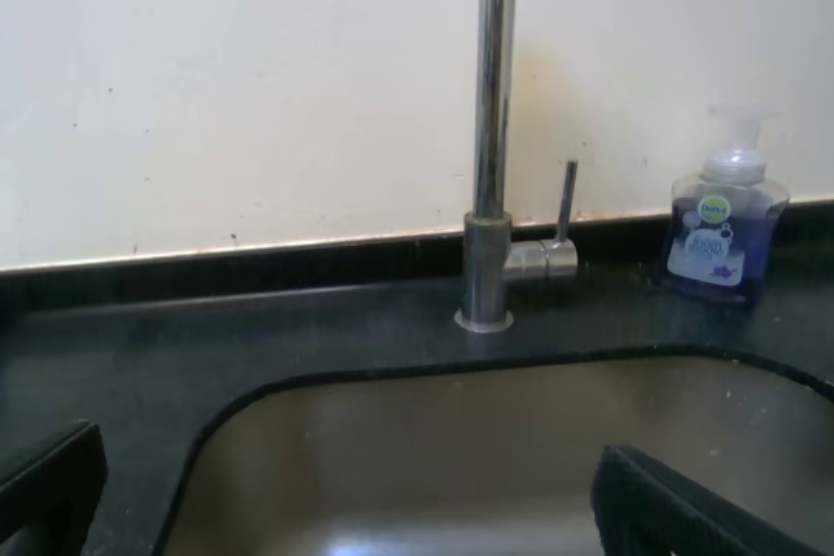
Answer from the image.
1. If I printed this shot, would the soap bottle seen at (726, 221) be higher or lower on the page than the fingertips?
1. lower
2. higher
2
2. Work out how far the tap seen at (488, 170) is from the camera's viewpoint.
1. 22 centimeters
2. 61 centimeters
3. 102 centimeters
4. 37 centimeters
4
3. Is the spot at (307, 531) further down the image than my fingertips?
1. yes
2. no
1
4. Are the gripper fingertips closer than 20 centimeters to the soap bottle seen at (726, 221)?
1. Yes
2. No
2
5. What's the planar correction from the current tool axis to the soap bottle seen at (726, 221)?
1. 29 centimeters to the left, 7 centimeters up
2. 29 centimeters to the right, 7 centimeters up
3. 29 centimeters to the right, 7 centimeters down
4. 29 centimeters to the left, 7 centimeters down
3
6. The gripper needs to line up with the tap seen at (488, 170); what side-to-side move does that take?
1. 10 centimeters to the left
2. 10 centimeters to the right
2
